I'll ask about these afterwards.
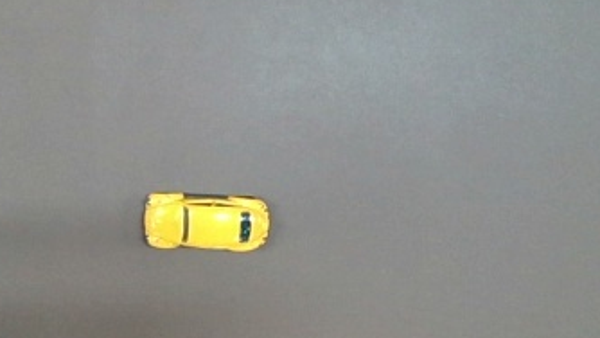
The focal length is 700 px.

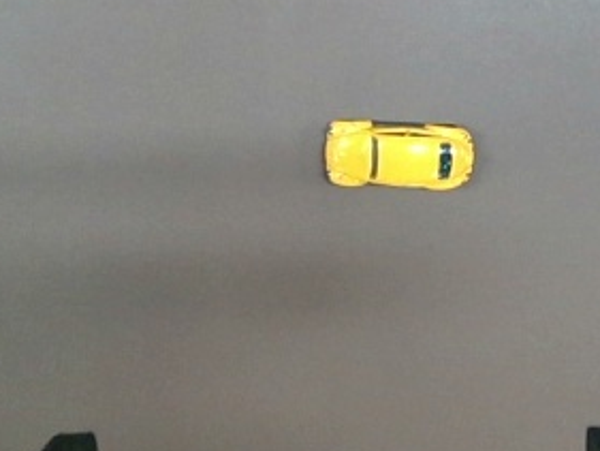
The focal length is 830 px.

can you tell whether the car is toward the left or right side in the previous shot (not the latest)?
left
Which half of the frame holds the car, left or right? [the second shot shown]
right
